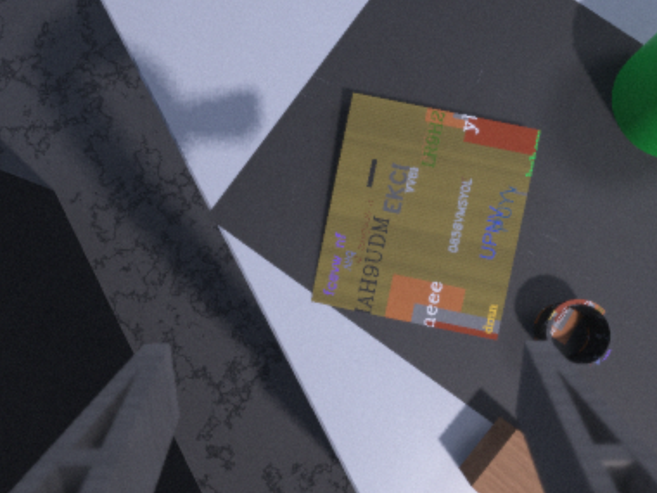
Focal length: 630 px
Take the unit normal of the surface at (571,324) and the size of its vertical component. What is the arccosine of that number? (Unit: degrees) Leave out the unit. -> 1
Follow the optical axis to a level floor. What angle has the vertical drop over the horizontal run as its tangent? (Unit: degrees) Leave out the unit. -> 85
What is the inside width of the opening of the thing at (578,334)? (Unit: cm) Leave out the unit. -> 3.4
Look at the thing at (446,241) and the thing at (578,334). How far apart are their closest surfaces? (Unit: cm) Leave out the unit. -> 2.1
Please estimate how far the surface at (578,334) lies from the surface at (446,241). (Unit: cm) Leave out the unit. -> 9.8
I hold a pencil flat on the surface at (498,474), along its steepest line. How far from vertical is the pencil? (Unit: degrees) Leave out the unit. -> 90
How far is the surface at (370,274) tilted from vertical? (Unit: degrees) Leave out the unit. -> 81
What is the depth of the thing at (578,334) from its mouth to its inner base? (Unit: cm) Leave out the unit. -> 2.9
